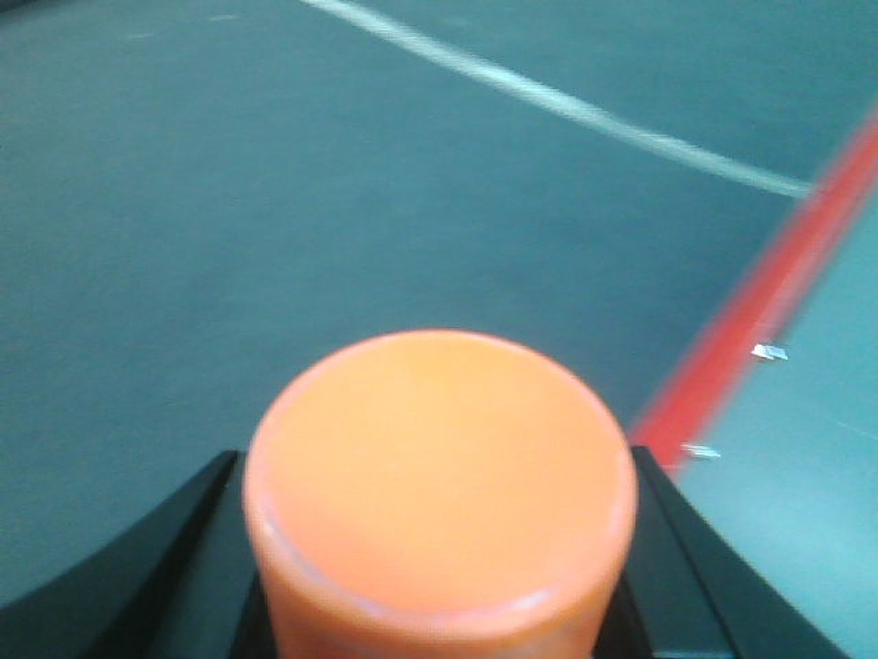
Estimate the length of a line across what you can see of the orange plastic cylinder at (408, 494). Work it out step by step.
Physical size ≈ 4.6 cm
Endpoints: (243, 494), (637, 494)
Size in the image = 637 − 243 = 394 px
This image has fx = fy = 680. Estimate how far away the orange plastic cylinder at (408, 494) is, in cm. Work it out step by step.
Depth = focal length × physical size ÷ size in the image = 680 × 4.6 ÷ 394 = 7.9 cm
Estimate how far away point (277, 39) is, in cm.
75.1
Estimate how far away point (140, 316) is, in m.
0.48
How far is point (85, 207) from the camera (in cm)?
56.5
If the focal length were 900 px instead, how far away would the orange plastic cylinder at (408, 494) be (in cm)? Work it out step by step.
Depth = focal length × physical size ÷ size in the image = 900 × 4.6 ÷ 394 = 10.5 cm
